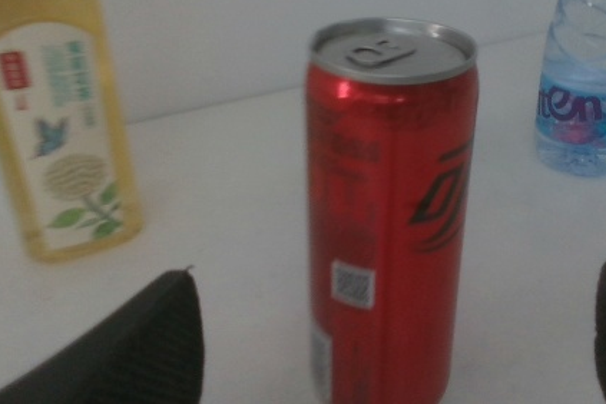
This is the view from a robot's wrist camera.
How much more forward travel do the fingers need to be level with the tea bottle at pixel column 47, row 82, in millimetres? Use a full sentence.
Along where the gripper points, the separation between its tips and the tea bottle at pixel column 47, row 82 is 186 mm.
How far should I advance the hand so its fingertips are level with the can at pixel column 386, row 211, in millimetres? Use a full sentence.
Counting only the direction the gripper points, the can at pixel column 386, row 211 is ahead of the jaw tips by 79 mm.
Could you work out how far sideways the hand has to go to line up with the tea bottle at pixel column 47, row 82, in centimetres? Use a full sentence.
The arm's lateral step to align the jaws with the tea bottle at pixel column 47, row 82 is 15 cm left.
